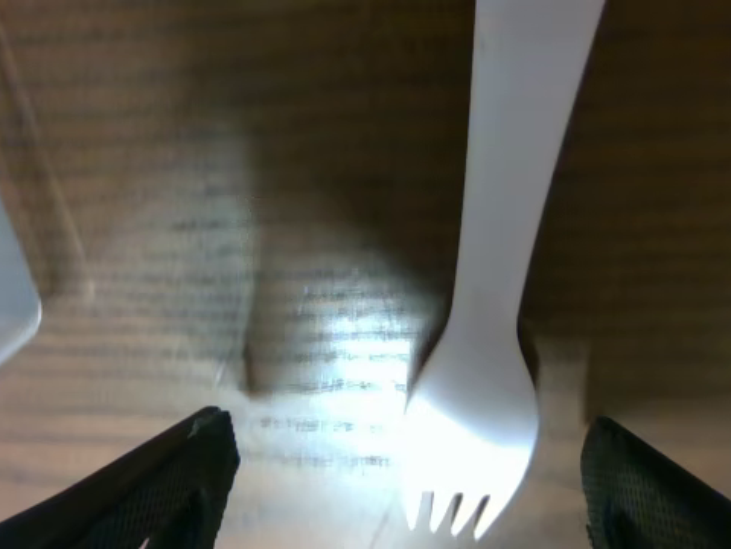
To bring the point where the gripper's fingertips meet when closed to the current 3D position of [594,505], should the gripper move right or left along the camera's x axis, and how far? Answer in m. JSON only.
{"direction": "right", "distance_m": 0.035}

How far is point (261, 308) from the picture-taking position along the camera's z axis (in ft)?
0.323

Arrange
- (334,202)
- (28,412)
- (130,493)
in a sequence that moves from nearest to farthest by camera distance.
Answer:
(130,493), (334,202), (28,412)

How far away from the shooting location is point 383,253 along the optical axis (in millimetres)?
91

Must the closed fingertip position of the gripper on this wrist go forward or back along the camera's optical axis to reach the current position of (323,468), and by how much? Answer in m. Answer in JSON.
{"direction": "forward", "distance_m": 0.018}

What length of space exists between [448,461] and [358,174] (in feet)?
0.187

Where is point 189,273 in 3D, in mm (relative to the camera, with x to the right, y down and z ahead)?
(-34, 0, 98)

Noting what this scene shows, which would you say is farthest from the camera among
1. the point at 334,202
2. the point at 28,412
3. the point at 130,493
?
the point at 28,412

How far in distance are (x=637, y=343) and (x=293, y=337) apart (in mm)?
67

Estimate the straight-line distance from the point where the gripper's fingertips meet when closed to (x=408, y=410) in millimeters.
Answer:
8

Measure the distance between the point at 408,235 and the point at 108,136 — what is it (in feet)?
0.181

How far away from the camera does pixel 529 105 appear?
0.248 feet

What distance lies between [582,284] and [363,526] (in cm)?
7.7

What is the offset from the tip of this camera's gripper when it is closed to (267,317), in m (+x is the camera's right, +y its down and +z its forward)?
(-0.026, -0.026, 0.004)

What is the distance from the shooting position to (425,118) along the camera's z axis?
81 millimetres

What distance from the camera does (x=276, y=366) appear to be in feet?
0.339

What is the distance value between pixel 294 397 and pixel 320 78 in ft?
0.208

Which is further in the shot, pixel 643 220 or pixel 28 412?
pixel 28 412

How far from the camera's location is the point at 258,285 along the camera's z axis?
9.7 centimetres

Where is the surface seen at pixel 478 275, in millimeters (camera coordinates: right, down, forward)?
(21, 0, 89)

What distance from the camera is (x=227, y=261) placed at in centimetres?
9.5

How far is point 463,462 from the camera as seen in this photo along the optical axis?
0.310ft

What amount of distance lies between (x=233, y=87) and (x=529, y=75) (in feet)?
0.157

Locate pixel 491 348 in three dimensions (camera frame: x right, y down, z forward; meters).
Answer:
(0.024, 0.014, 0.092)

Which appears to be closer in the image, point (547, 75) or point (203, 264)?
point (547, 75)

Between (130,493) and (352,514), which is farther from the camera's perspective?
(352,514)

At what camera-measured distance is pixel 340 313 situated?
9.7 cm
